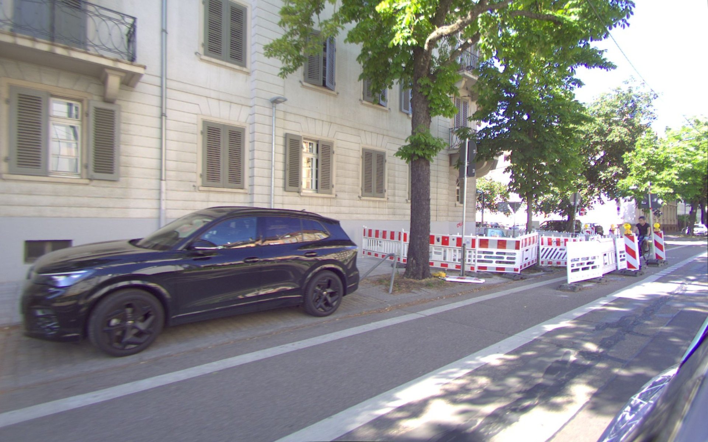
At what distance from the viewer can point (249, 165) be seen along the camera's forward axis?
1047 centimetres

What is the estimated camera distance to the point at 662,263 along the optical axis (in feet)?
42.5

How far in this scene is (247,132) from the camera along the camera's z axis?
1043cm

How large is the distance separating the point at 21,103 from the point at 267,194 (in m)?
5.54

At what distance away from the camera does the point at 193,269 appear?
440 centimetres

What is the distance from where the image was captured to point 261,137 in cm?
1045

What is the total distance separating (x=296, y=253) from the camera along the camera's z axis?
5.33m

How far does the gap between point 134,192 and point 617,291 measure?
11.1 metres

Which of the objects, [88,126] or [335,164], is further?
[335,164]

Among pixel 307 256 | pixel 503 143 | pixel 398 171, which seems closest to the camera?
pixel 307 256

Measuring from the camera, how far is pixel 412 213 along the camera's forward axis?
344 inches

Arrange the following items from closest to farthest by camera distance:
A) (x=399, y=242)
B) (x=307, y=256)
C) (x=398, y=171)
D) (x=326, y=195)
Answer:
(x=307, y=256)
(x=399, y=242)
(x=326, y=195)
(x=398, y=171)

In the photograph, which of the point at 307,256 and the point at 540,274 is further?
the point at 540,274

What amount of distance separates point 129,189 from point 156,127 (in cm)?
157

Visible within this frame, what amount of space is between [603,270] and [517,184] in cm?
399

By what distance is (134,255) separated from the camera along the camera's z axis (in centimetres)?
408

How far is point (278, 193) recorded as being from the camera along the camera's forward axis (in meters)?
10.8

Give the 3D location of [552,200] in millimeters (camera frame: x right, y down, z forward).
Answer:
(18271, -1387, 32942)

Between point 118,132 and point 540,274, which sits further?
point 540,274

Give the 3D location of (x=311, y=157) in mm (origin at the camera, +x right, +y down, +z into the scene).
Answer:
(-1228, -1869, 11992)

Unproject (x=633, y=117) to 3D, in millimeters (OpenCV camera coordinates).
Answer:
(25344, -8507, 32601)

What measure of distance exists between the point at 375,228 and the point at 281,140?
4.66 m

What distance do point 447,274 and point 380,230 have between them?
3143 mm
